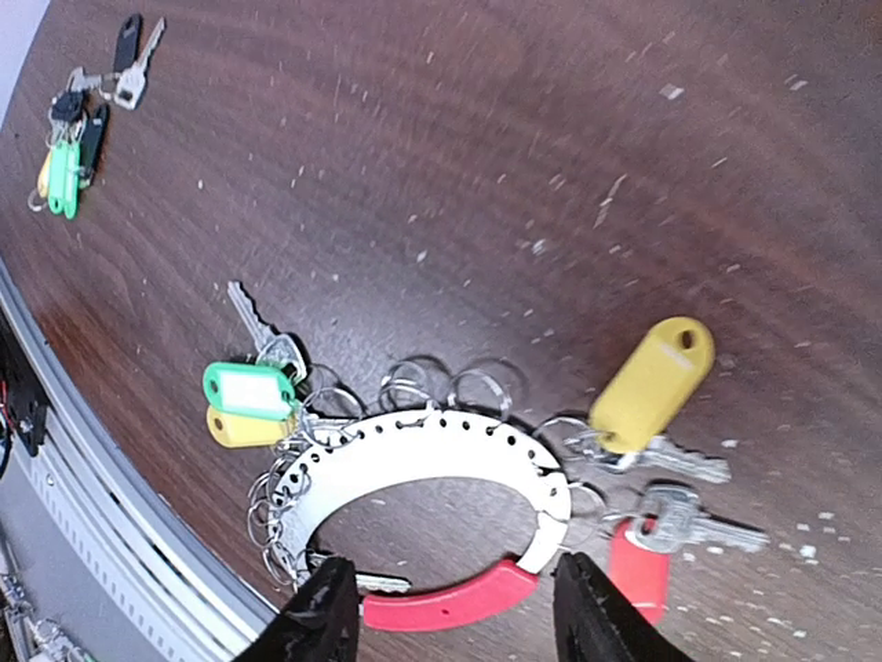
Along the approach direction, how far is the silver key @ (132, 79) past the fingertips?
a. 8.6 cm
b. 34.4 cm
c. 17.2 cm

c

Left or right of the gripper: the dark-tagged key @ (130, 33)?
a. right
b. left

b

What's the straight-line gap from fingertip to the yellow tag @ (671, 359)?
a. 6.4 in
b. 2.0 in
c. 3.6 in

c

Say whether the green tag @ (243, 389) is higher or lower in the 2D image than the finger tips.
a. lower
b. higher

b

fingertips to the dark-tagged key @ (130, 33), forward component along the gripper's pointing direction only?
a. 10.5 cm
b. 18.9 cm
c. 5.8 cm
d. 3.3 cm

b

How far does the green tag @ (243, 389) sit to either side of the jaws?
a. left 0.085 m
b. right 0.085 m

a

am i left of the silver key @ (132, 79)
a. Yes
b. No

b

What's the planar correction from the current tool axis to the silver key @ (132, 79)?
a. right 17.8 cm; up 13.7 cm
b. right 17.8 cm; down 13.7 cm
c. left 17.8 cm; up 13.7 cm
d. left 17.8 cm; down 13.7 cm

c

